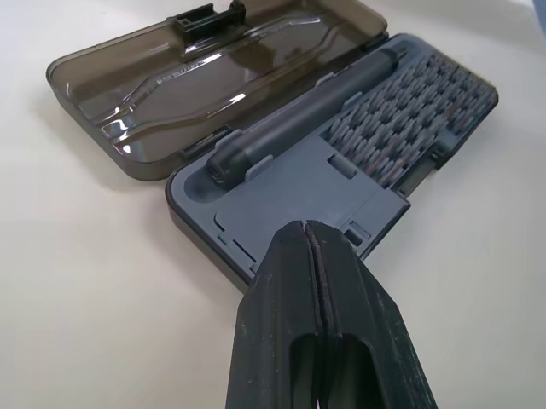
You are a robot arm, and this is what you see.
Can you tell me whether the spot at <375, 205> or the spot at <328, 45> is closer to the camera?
The spot at <375, 205>
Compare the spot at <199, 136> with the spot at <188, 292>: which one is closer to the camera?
The spot at <188, 292>
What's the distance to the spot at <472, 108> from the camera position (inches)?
Roughly 7.6 inches
